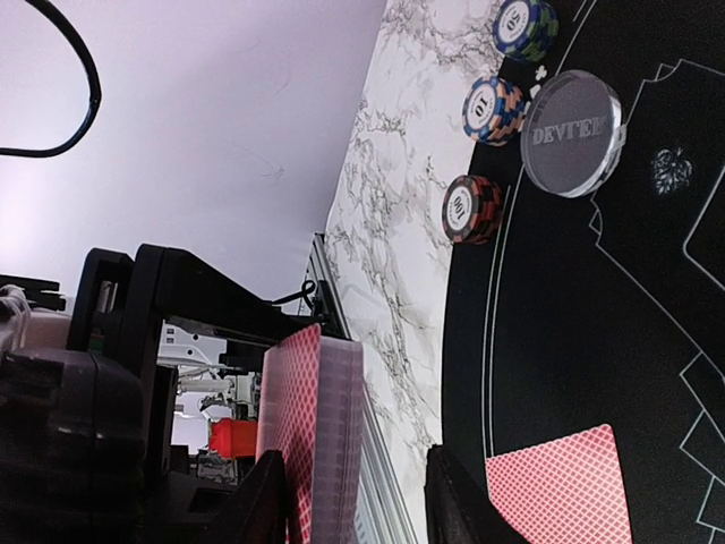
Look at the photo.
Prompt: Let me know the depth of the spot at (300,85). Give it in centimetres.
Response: That's 52.5 centimetres.

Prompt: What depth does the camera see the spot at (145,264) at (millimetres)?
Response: Roughly 113 millimetres.

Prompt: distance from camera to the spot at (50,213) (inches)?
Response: Depth: 21.7 inches.

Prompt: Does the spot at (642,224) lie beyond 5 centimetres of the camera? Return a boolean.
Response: true

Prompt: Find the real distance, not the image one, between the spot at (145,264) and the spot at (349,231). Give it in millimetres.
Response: approx 383 millimetres

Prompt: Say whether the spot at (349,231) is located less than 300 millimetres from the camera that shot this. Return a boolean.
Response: false

